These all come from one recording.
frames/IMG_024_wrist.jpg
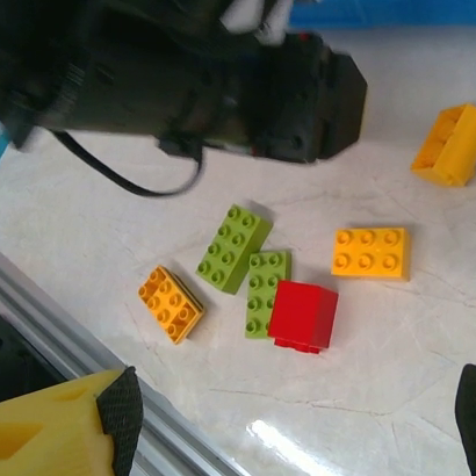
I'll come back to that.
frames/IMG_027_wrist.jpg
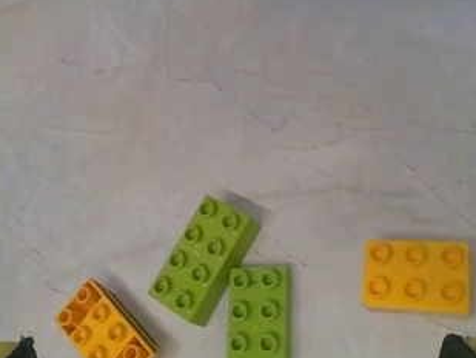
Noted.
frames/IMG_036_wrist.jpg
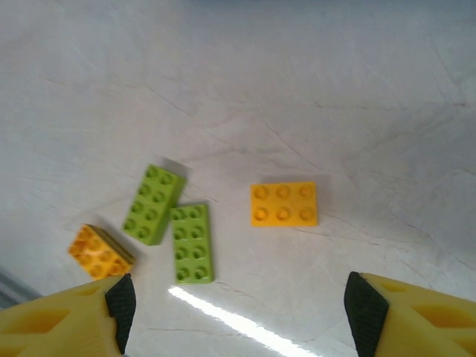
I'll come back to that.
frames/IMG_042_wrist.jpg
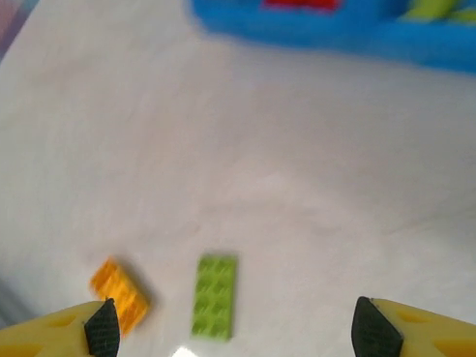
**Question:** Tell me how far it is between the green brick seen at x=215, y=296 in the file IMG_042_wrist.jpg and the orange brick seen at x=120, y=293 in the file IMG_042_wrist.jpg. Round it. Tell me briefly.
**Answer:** Somewhere around 0.09 m.

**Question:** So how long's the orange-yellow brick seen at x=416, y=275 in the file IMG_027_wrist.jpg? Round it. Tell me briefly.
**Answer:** Probably 0.05 m.

